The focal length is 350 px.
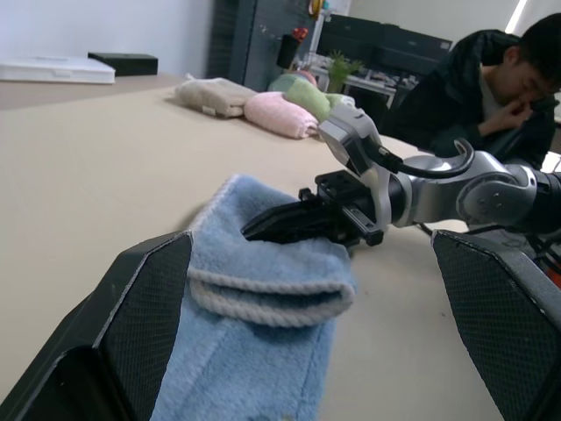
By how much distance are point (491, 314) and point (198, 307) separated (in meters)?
0.153

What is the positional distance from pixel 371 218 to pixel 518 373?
0.207 metres

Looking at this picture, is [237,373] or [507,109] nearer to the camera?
[237,373]

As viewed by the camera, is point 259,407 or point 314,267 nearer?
point 259,407

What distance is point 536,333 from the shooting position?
0.062m

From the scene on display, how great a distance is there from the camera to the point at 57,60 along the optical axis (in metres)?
0.596

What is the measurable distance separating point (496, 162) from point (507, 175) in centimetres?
1.9

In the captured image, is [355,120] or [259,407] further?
[355,120]

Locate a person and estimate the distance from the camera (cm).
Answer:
[491,79], 92.0 cm

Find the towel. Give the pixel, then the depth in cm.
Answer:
(255, 352), 17.7 cm

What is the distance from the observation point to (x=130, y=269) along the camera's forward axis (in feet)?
0.231

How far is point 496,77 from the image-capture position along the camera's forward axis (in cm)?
91.3

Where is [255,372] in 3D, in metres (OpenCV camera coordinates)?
(-0.012, 0.078, 0.167)

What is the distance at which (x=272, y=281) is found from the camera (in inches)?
7.79

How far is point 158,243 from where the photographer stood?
0.084 meters

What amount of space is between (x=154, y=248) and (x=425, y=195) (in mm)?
270

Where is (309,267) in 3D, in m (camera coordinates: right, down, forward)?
(0.019, 0.035, 0.223)

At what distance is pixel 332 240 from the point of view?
0.903 ft

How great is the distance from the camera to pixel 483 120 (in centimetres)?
94.9
